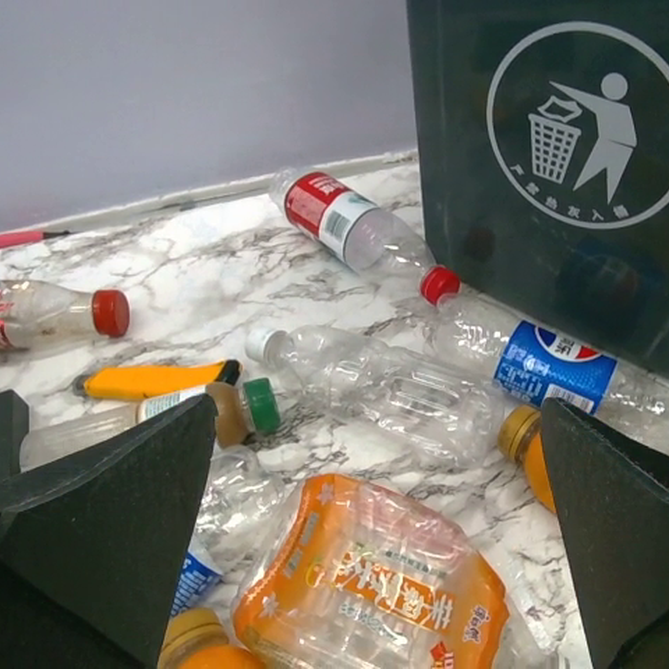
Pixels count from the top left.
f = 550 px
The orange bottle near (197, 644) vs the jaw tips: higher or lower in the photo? Lower
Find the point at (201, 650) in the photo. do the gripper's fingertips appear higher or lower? Higher
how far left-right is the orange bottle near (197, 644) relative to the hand Left: 10.5 cm
